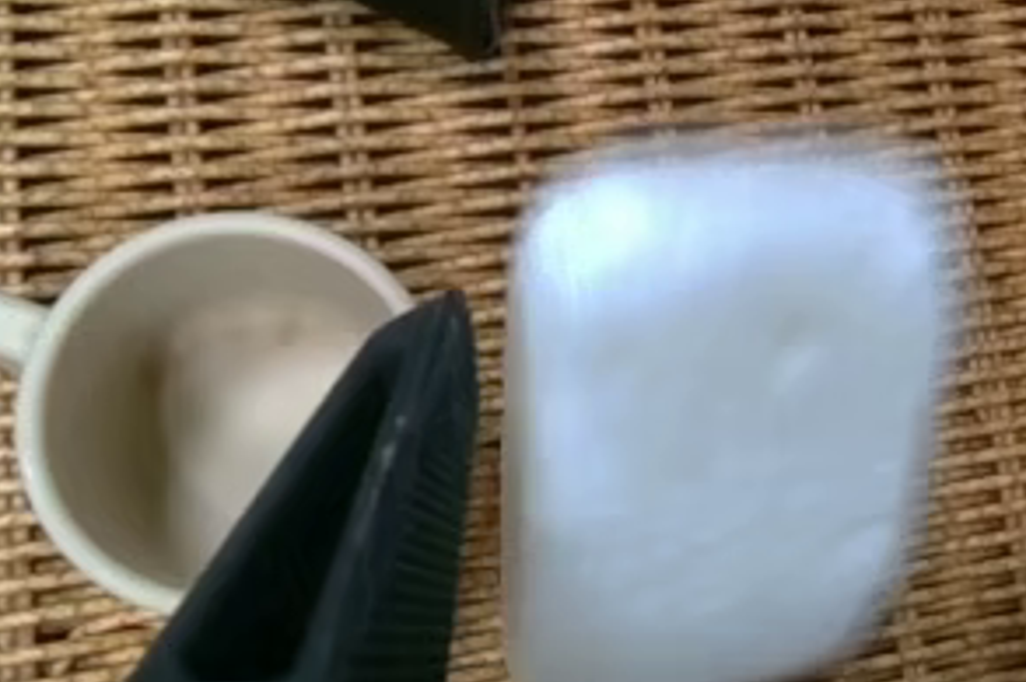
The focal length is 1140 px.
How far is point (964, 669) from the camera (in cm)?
20.8
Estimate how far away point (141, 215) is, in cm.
18.9
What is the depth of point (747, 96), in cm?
21.7
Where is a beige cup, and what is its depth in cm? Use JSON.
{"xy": [180, 361], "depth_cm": 18.0}
